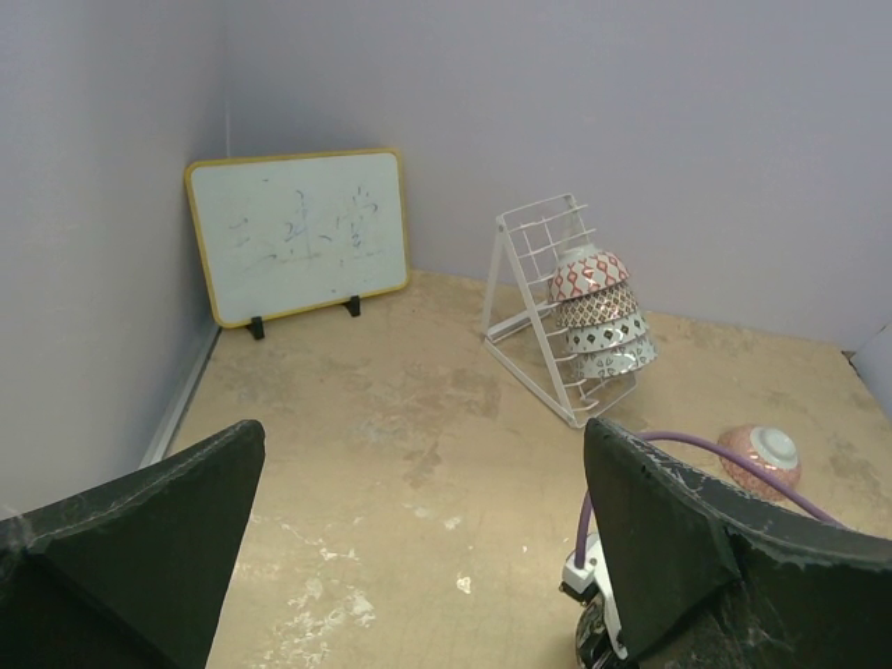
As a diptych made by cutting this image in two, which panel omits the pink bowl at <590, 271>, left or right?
left

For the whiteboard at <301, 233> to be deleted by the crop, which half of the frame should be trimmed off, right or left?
left

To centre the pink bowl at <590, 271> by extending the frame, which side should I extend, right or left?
right

